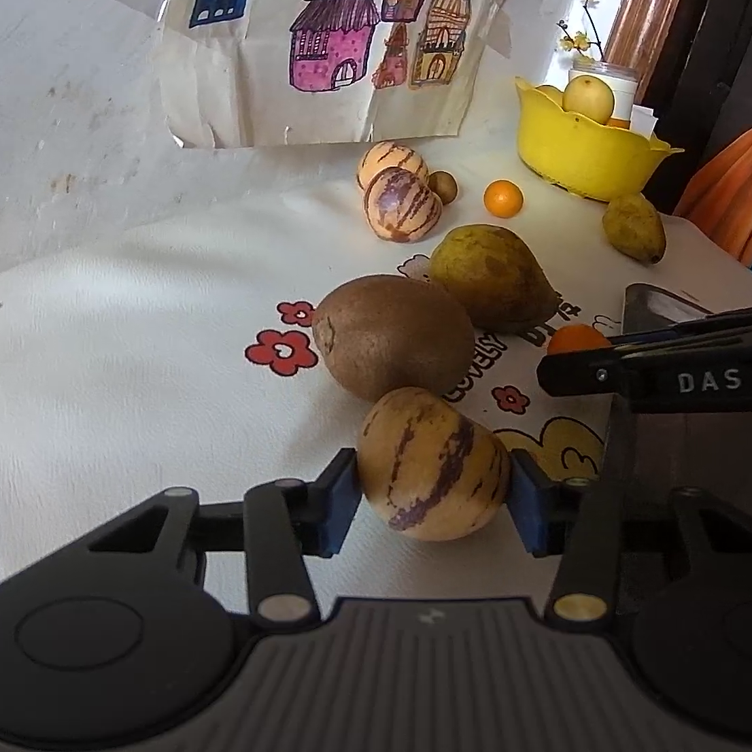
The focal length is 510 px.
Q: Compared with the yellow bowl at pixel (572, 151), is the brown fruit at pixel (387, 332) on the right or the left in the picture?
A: left
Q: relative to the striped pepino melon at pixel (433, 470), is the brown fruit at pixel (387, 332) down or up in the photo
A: up
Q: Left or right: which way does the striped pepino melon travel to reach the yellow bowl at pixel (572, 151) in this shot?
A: right
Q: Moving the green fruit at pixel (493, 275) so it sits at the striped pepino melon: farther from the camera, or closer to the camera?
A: closer
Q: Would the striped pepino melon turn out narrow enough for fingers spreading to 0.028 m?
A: no
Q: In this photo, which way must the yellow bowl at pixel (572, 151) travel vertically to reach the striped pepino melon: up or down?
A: down
